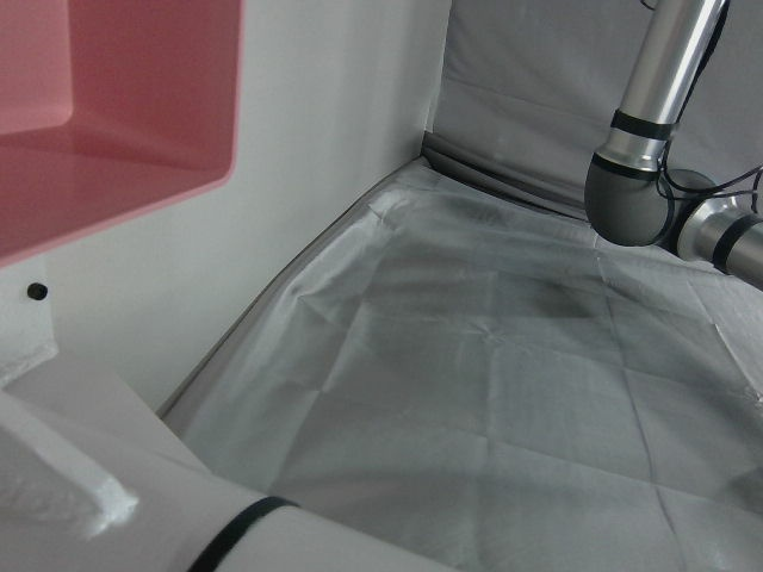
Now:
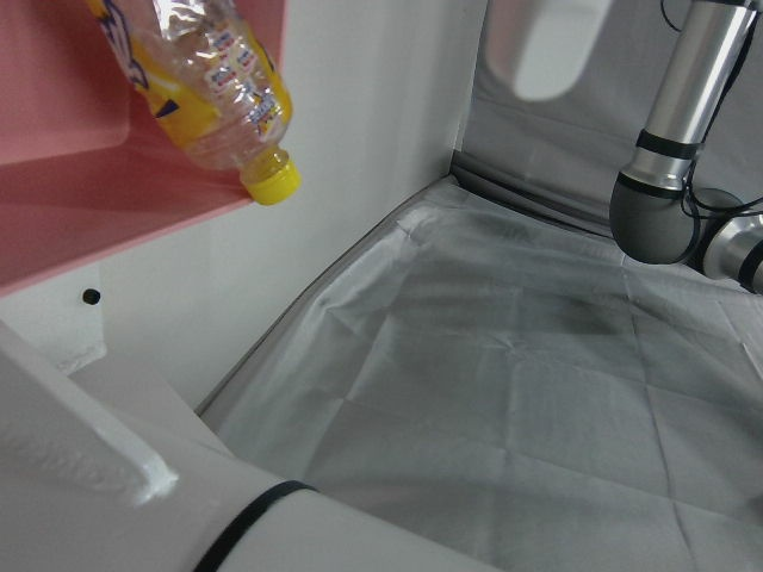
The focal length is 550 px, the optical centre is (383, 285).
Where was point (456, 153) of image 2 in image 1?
[426, 134]
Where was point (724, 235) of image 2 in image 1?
[697, 216]
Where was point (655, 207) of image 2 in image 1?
[629, 189]
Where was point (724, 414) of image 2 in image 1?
[700, 394]
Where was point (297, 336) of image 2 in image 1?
[268, 327]
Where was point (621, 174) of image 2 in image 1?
[596, 155]
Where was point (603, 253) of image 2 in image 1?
[577, 235]
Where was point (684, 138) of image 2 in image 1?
[659, 119]
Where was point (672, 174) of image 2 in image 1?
[647, 155]
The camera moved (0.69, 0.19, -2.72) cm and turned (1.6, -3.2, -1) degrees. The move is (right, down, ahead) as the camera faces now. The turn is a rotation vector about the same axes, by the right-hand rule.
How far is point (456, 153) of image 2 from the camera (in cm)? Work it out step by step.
Same point in image 1: (426, 134)
Lens distortion: small
Without the rotation = (426, 134) rotated by (-1.6, 3.2, 1) degrees = (459, 151)
Shift in x = 459 - 456 = 3 px, too small to triangulate
Depth ≈ 133.6 cm
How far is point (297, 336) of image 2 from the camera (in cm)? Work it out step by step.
Same point in image 1: (268, 327)
Lens distortion: small
Without the rotation = (268, 327) rotated by (-1.6, 3.2, 1) degrees = (299, 340)
Shift in y = 340 - 336 = 4 px, too small to triangulate
Depth ≈ 67.0 cm
